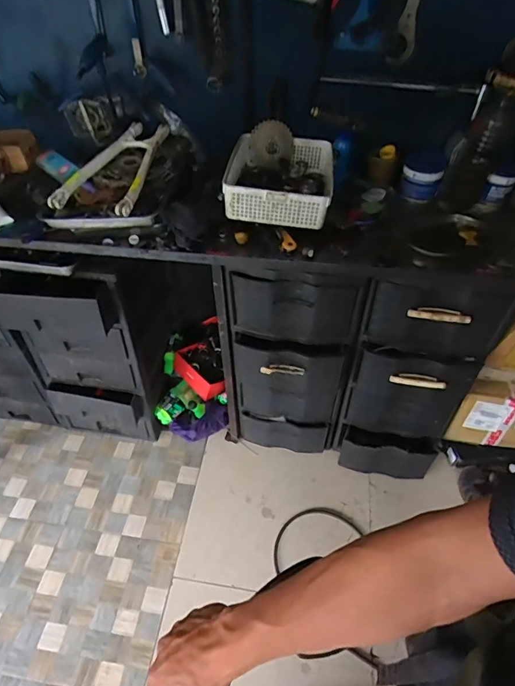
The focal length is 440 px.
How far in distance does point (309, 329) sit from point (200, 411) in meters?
0.633

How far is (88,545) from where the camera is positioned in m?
1.398

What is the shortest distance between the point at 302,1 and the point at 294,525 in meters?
1.362

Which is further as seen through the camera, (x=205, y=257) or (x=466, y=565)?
(x=205, y=257)

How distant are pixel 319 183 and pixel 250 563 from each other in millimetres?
1187

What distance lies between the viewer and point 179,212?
1017mm

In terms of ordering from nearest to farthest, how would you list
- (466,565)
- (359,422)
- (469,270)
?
(466,565)
(469,270)
(359,422)

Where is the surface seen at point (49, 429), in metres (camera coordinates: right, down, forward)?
(-0.810, 0.338, 1.696)

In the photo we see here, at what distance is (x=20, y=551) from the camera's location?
4.547 feet

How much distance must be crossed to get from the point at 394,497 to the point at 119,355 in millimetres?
1018

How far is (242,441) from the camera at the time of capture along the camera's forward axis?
157.5cm

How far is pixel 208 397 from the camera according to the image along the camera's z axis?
1.579 meters

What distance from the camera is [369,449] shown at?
1428mm

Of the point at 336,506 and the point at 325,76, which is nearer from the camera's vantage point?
the point at 325,76

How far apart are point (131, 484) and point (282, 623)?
126.4 cm

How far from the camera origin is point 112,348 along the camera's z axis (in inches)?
51.92

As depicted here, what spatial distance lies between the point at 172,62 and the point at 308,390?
3.112ft

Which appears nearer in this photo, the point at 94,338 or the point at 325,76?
the point at 325,76

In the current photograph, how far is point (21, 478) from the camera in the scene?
154.5cm

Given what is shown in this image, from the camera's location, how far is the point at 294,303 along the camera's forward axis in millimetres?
1093

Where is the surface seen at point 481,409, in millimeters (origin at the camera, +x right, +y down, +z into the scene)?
(656, 195, 1278)

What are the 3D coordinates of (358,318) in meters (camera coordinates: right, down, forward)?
(0.257, -0.063, 1.111)

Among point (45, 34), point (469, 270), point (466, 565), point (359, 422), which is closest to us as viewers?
point (466, 565)
